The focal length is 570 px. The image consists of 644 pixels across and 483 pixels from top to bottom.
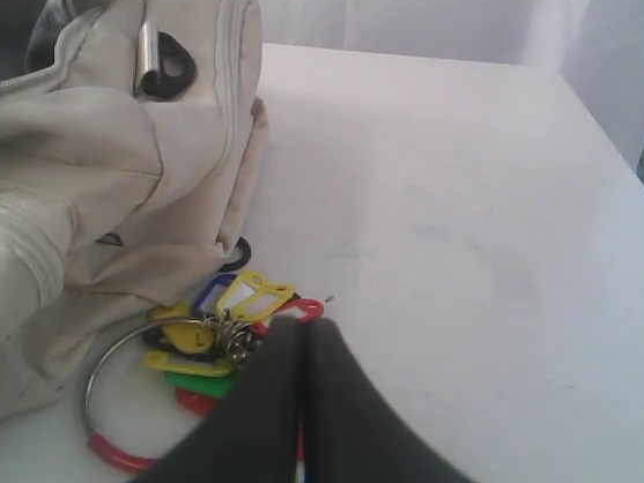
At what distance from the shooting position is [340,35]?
0.752 metres

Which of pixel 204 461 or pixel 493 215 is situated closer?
pixel 204 461

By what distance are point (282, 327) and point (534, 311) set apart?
0.297m

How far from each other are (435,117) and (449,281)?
0.244 metres

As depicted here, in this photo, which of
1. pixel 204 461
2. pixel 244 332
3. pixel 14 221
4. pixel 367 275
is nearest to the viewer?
pixel 204 461

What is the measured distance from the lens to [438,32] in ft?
2.441

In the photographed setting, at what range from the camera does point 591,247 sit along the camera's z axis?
0.428 meters

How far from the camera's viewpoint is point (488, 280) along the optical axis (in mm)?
391

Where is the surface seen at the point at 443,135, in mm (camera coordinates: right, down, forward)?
(116, -102, 546)

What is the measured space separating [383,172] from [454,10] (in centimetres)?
35.7

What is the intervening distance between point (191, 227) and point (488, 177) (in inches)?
11.08

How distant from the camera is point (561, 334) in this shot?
0.358 meters

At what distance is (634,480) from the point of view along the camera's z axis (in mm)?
288

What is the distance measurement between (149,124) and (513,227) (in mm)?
295

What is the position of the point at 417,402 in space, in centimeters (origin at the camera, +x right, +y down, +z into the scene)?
(5.1, 8.5, 31.1)

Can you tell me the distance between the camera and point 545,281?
394mm

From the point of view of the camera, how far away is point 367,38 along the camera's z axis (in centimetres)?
75.4

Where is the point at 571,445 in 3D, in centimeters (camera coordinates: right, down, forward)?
(12.5, 10.2, 30.0)

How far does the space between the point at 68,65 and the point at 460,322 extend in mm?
265

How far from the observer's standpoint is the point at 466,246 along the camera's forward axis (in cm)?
41.7

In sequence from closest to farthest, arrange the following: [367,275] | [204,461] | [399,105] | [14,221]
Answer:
[204,461] → [14,221] → [367,275] → [399,105]

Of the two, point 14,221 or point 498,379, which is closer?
point 14,221

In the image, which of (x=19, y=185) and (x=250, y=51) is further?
(x=250, y=51)
